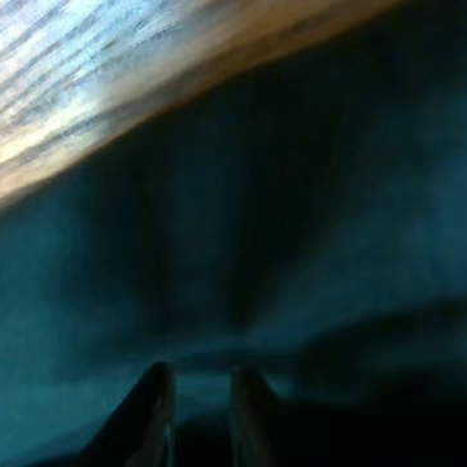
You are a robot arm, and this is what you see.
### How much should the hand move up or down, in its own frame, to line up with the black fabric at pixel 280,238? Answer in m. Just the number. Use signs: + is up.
0.022

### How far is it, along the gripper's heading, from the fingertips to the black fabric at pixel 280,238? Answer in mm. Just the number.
33

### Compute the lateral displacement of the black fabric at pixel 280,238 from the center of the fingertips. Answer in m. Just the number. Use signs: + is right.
0.022

